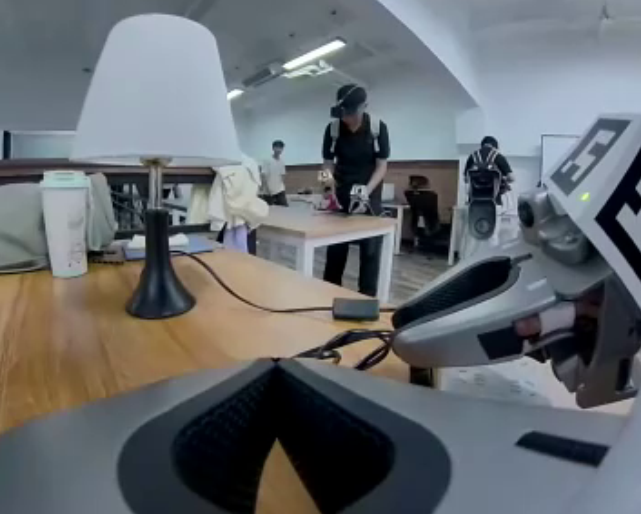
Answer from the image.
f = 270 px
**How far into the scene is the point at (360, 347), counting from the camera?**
29.1 centimeters

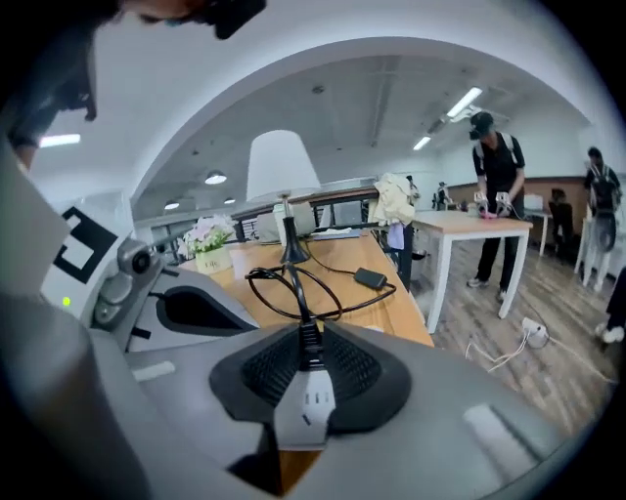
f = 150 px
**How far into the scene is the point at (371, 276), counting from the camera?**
24.1 centimeters

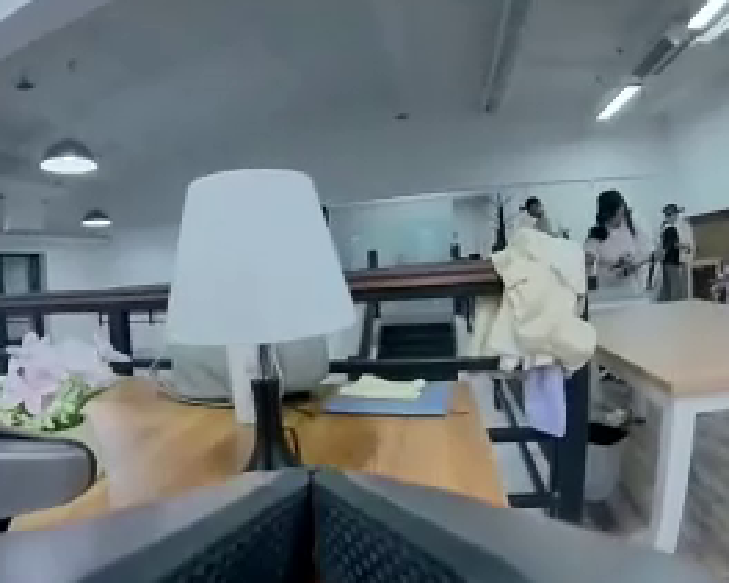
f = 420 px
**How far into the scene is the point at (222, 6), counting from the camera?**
275.9 centimeters

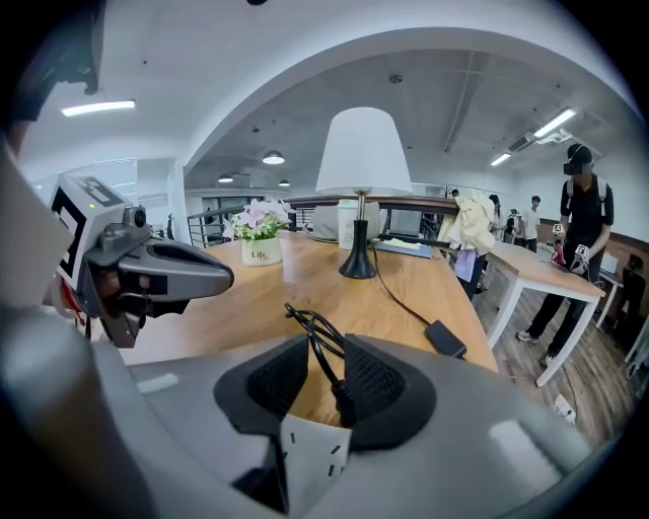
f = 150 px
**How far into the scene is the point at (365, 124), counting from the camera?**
21.4 centimeters

